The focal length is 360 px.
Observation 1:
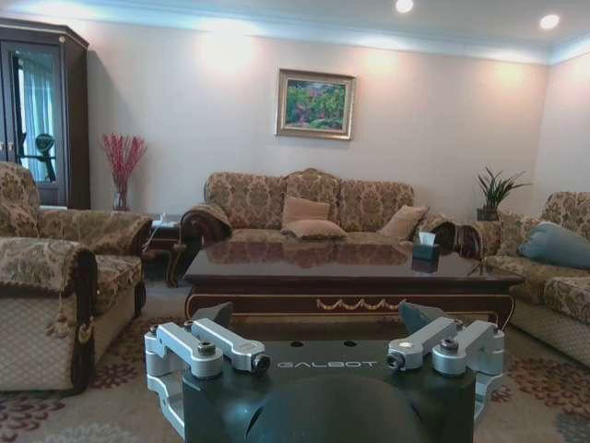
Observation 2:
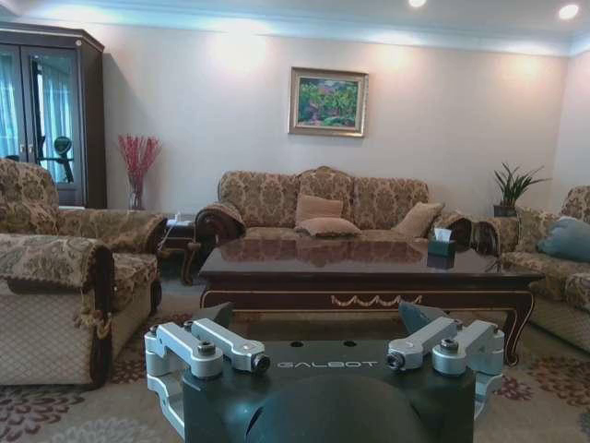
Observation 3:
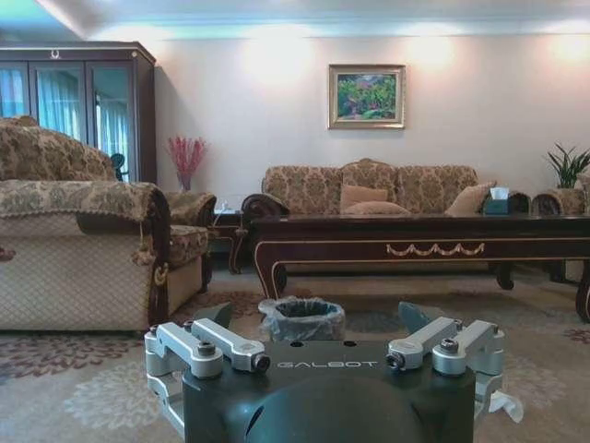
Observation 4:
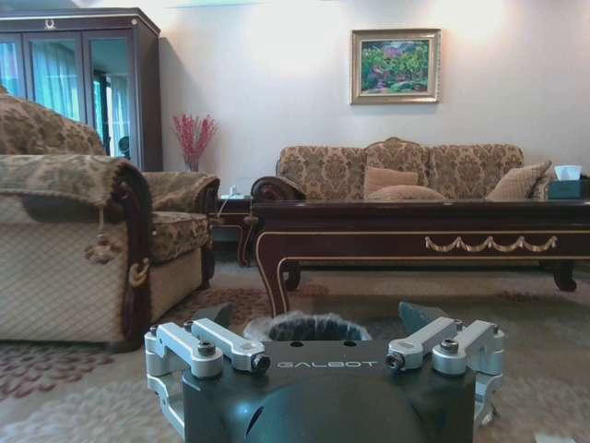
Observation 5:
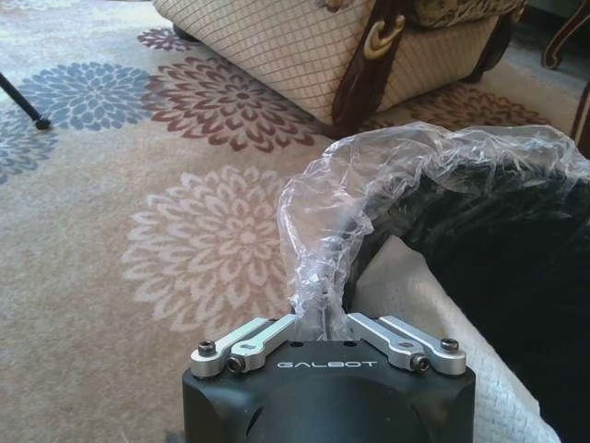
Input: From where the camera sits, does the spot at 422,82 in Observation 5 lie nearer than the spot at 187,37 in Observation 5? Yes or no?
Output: yes
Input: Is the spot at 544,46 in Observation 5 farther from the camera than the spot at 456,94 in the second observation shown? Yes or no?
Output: no
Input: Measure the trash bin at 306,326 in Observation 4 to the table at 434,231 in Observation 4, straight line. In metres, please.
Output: 0.70
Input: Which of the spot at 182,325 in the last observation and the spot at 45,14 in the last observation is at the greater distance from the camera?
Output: spot at 45,14 in the last observation
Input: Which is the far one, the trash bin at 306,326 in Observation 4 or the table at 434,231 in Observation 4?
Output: table
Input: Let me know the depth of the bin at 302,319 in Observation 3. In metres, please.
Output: 1.01
